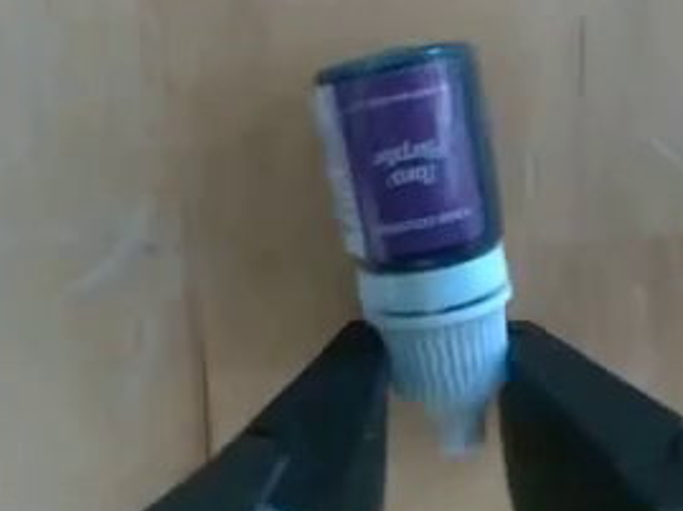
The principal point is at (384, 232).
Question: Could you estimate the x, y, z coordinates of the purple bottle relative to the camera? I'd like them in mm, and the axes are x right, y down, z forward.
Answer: (2, -13, 81)

